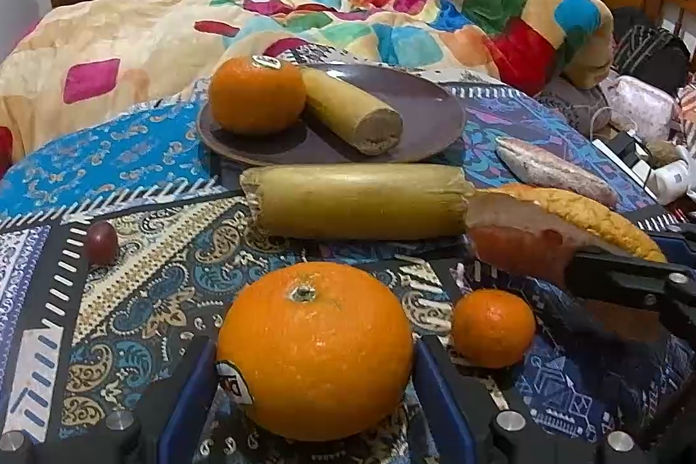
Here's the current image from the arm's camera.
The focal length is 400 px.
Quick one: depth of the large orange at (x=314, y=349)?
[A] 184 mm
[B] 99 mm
B
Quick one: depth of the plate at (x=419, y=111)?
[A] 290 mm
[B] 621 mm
A
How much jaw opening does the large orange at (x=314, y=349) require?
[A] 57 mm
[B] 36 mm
A
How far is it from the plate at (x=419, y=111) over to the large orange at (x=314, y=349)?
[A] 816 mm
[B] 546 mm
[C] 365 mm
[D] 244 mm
D
